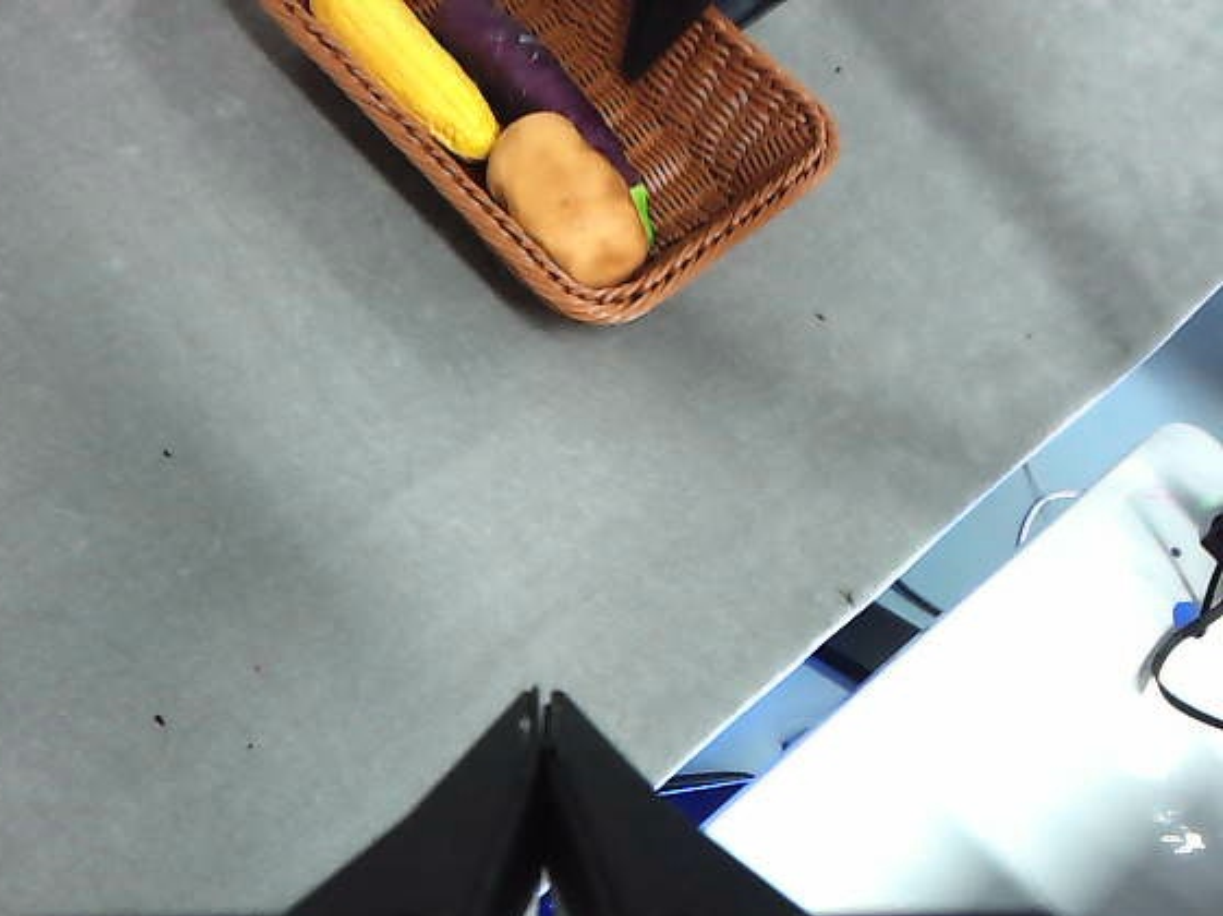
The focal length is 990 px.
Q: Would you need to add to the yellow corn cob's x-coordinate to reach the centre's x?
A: yes
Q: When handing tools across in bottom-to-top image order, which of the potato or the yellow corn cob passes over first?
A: the potato
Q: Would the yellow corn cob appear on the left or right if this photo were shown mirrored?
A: right
